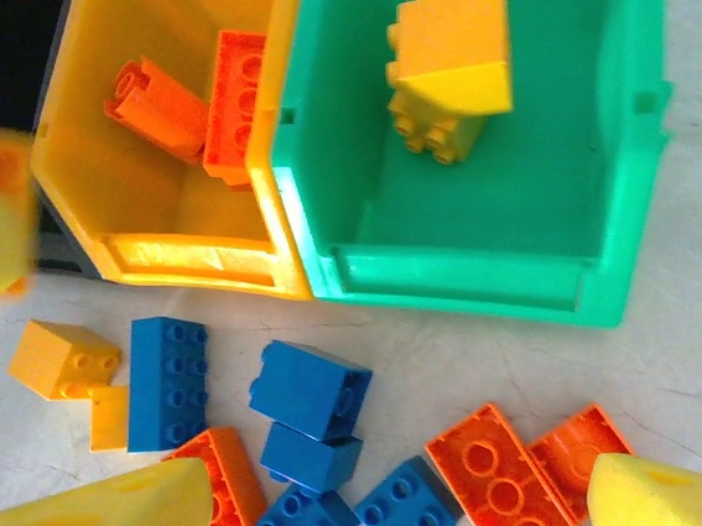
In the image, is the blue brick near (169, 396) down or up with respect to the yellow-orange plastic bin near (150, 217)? down
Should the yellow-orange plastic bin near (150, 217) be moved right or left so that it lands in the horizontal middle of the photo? right
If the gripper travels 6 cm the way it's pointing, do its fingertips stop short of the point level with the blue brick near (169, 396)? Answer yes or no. yes
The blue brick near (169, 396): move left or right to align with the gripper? right
